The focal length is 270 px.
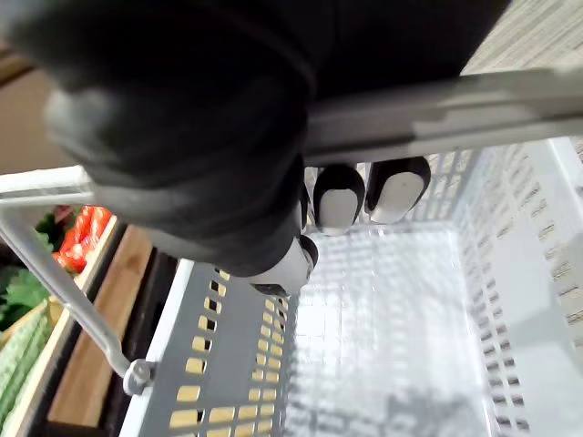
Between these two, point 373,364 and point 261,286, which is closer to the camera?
point 261,286

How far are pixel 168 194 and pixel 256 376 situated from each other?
0.837 ft

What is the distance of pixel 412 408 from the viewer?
263 mm

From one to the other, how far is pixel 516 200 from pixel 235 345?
24.5cm

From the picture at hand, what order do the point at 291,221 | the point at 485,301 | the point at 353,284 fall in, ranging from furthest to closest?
the point at 353,284
the point at 485,301
the point at 291,221

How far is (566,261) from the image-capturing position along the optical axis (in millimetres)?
145

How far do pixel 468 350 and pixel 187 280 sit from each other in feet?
0.90

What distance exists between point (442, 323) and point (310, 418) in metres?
0.17

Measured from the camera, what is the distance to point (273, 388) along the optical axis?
28.0cm

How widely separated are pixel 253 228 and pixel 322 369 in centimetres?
28.9

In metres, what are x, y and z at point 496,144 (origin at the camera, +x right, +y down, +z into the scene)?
(0.056, -0.022, 0.072)

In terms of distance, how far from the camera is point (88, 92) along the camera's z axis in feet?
0.13

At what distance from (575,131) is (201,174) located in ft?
0.30

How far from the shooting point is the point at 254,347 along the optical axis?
0.26m

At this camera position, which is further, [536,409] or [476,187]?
[476,187]

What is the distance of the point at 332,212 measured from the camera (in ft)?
0.32

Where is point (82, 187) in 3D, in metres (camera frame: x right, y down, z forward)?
(-0.067, -0.014, 0.091)

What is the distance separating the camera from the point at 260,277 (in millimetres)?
86

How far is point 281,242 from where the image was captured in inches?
2.84

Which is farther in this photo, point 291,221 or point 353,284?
point 353,284

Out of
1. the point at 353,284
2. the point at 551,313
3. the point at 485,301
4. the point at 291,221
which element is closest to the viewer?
the point at 291,221

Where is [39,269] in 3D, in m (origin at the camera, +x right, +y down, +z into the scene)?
(-0.120, 0.020, 0.134)

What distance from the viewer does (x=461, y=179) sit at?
27.8 cm
